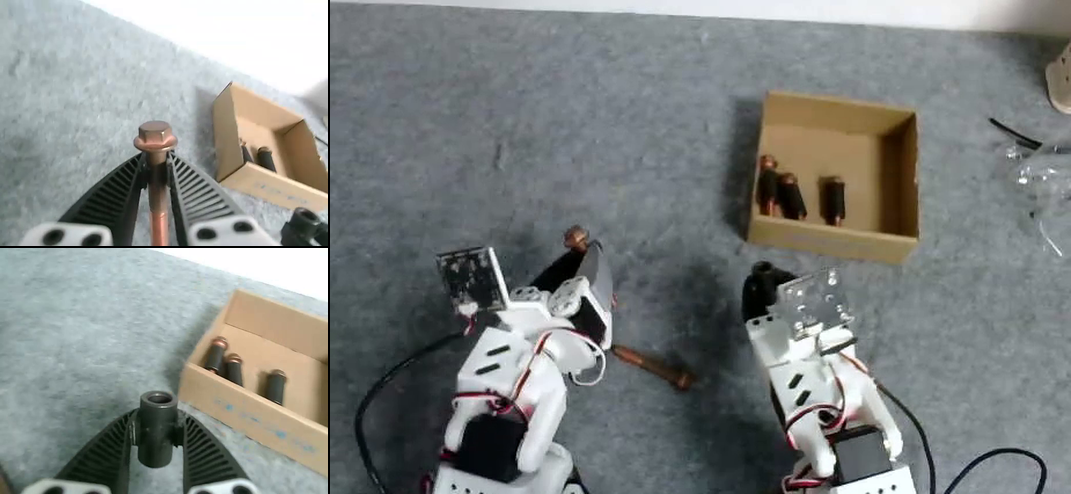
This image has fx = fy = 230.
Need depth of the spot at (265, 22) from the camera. about 43.4 cm
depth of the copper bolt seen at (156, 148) about 11.1 cm
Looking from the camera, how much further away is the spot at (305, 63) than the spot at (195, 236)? about 43.1 cm
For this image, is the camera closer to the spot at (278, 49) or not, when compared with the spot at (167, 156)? no
